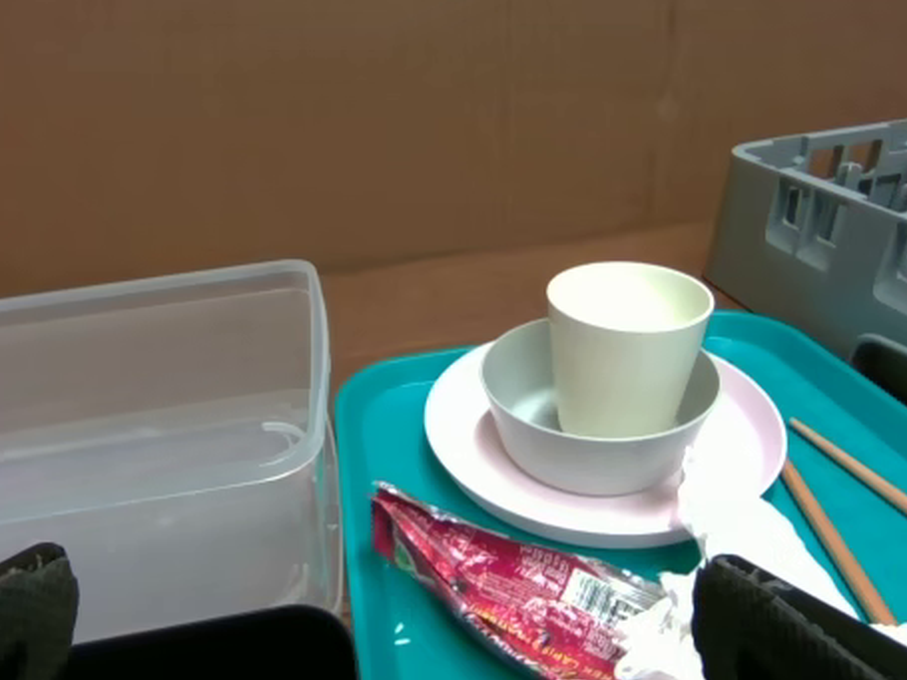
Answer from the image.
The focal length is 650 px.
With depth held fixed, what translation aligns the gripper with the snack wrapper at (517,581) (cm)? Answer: Adjust 5.4 cm right and 13.1 cm down.
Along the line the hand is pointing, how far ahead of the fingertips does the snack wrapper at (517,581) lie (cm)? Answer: Approximately 12.7 cm.
